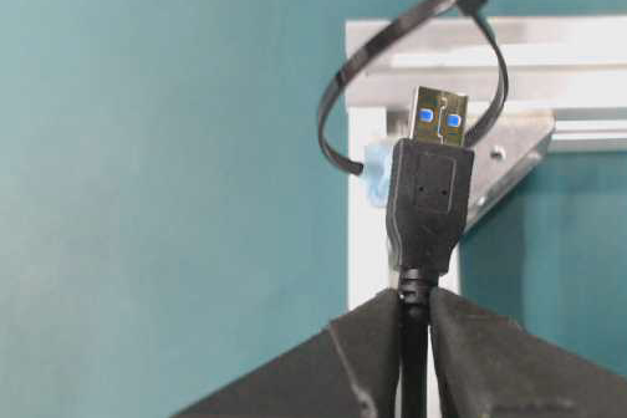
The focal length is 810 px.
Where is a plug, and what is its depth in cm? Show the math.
Position in the image: (432, 166)
Opposite edges: (415, 302), (441, 91)
Apparent span = sqrt((441 - 415)^2 + (302 - 91)^2) = 213 px
True span ≈ 4.3 cm
Distance = focal length * true span / apparent span = 810 * 4.3 / 213 = 16.4 cm
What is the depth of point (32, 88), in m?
0.255
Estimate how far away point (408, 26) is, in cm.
15.4
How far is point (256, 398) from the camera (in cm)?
8.4
